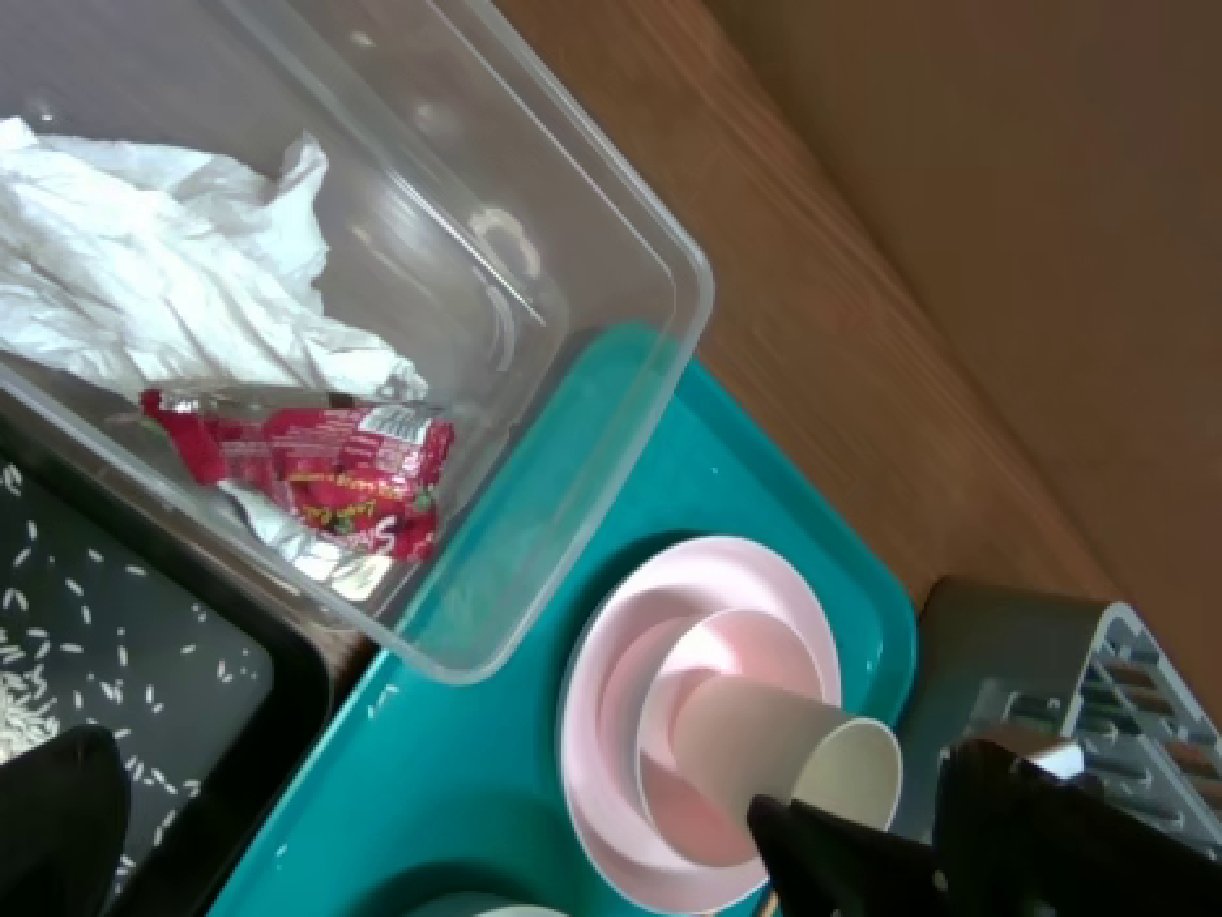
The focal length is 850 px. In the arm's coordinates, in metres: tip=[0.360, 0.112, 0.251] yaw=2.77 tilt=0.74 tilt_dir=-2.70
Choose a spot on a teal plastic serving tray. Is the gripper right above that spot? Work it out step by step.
Teal plastic serving tray: pixel (419, 813)
Going straight down, the gripper lands at: (164, 592)
Gap right in the image ≈ 0.104 m
Gap up in the image ≈ -0.097 m
Image right, in the arm's axes = (cos(yaw), sin(yaw)) = (cos(2.77), sin(2.77)) = (-0.932, 0.363)
Image up, in the arm's axes = (-sin(yaw), cos(yaw)) = (-0.363, -0.932)
Move = gap right × image right + gap up × image up = 0.104 × (-0.932, 0.363) + (-0.097) × (-0.363, -0.932) = (-0.062, 0.128) m
Goal = tip + move = (0.360, 0.112) + (-0.062, 0.128) = (0.298, 0.240) m
Distance to move = √((-0.062)² + 0.128²) = 0.142 m
Lined up (within 0.02 m)? 0.142 ≥ 0.02, so no
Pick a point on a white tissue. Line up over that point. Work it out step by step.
White tissue: pixel (142, 252)
Going straight down, the gripper lands at: (164, 592)
Gap right in the image ≈ -0.017 m
Gap up in the image ≈ 0.113 m
Image right, in the arm's axes = (cos(yaw), sin(yaw)) = (cos(2.77), sin(2.77)) = (-0.932, 0.363)
Image up, in the arm's axes = (-sin(yaw), cos(yaw)) = (-0.363, -0.932)
Move = gap right × image right + gap up × image up = -0.017 × (-0.932, 0.363) + 0.113 × (-0.363, -0.932) = (-0.025, -0.111) m
Goal = tip + move = (0.360, 0.112) + (-0.025, -0.111) = (0.335, 0.001) m
Distance to move = √((-0.025)² + (-0.111)²) = 0.114 m
Lined up already (within 0.02 m)? 0.114 ≥ 0.02, so no
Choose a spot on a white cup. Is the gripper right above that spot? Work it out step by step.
White cup: pixel (768, 743)
Going straight down, the gripper lands at: (164, 592)
Gap right in the image ≈ 0.232 m
Gap up in the image ≈ -0.066 m
Image right, in the arm's axes = (cos(yaw), sin(yaw)) = (cos(2.77), sin(2.77)) = (-0.932, 0.363)
Image up, in the arm's axes = (-sin(yaw), cos(yaw)) = (-0.363, -0.932)
Move = gap right × image right + gap up × image up = 0.232 × (-0.932, 0.363) + (-0.066) × (-0.363, -0.932) = (-0.192, 0.146) m
Goal = tip + move = (0.360, 0.112) + (-0.192, 0.146) = (0.168, 0.258) m
Distance to move = √((-0.192)² + 0.146²) = 0.241 m
Lined up (within 0.02 m)? 0.241 ≥ 0.02, so no
